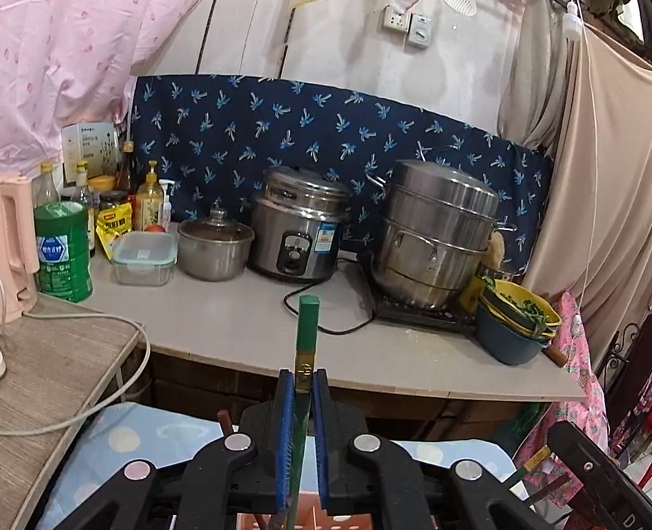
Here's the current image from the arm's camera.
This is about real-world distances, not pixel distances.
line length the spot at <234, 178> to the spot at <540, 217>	1036 millimeters
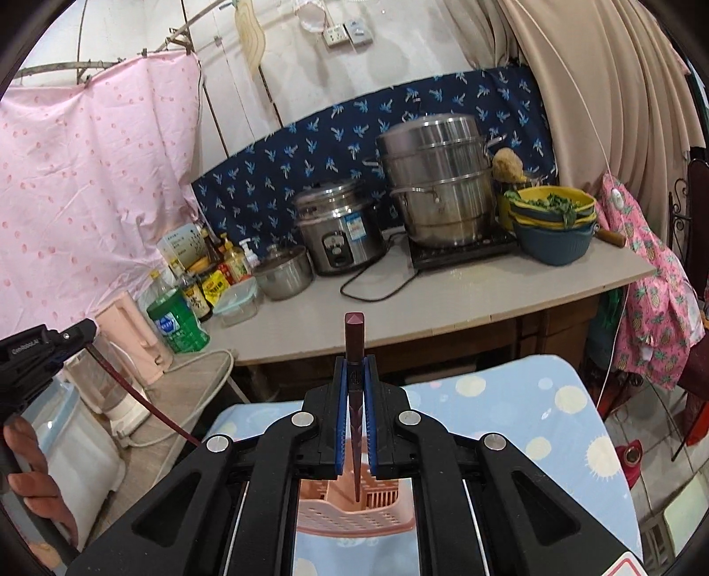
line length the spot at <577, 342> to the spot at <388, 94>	995 millimeters
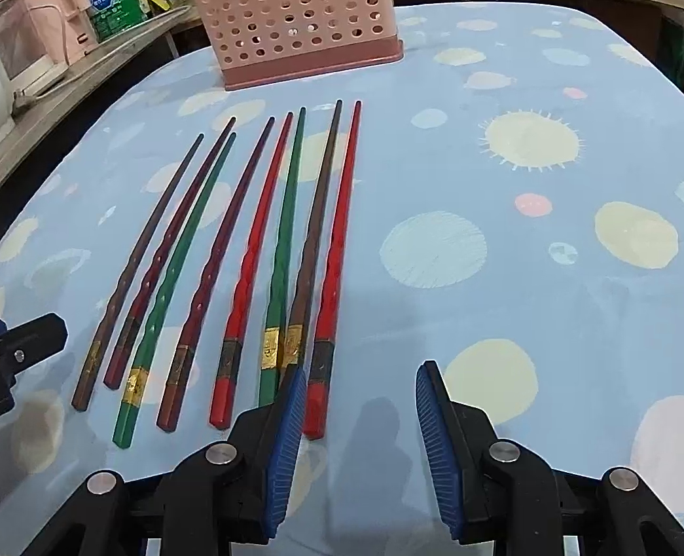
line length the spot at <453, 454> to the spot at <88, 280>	251 millimeters
